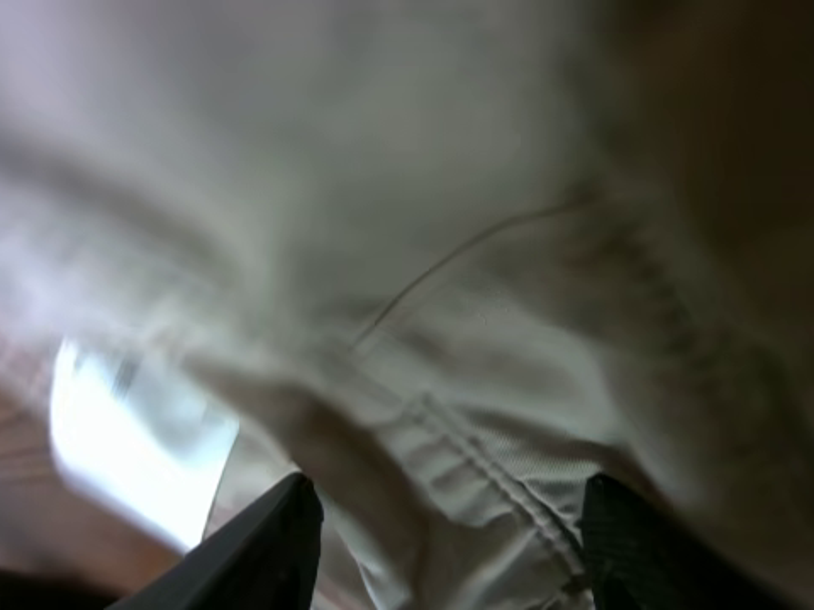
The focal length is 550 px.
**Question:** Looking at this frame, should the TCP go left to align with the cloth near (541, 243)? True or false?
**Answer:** False

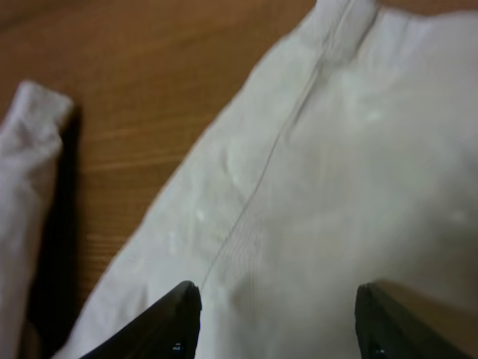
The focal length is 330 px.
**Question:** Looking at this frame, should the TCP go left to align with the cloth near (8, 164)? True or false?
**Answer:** True

